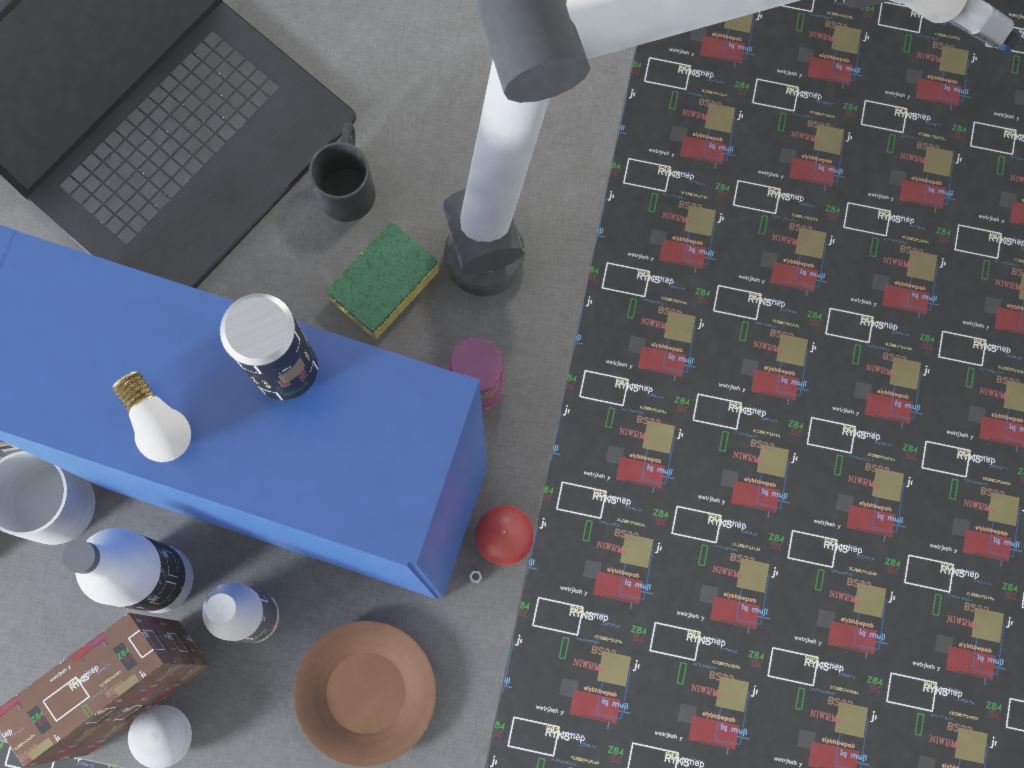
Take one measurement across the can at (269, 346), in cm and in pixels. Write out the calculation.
True span ≈ 5.0 cm
Endpoints: (244, 369), (297, 323)
Span in the image = √((297 − 244)² + (369 − 323)²) = 70 px
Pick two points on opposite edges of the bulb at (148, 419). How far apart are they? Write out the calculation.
True span ≈ 7.8 cm
Endpoints: (113, 385), (182, 453)
Span in the image = √((182 − 113)² + (453 − 385)²) = 97 px
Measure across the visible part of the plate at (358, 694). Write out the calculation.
True span ≈ 15.4 cm
Endpoints: (294, 694), (435, 694)
Span in the image = 435 − 294 = 141 px
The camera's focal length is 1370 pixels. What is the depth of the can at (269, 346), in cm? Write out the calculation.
Distance = focal length × true span ÷ span in the image = 1370 × 5.0 ÷ 70 = 97.9 cm
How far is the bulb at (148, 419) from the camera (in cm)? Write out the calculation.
Distance = focal length × true span ÷ span in the image = 1370 × 7.8 ÷ 97 = 110.2 cm
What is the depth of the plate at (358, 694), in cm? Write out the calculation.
Distance = focal length × true span ÷ span in the image = 1370 × 15.4 ÷ 141 = 149.6 cm
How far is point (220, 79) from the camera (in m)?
1.658
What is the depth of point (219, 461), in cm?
109.2
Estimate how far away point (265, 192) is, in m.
1.629
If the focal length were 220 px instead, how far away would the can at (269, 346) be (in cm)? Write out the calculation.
Distance = focal length × true span ÷ span in the image = 220 × 5.0 ÷ 70 = 15.7 cm
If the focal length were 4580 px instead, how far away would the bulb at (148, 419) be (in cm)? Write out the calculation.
Distance = focal length × true span ÷ span in the image = 4580 × 7.8 ÷ 97 = 368.3 cm
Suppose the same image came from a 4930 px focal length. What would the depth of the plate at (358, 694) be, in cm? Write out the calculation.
Distance = focal length × true span ÷ span in the image = 4930 × 15.4 ÷ 141 = 538.5 cm
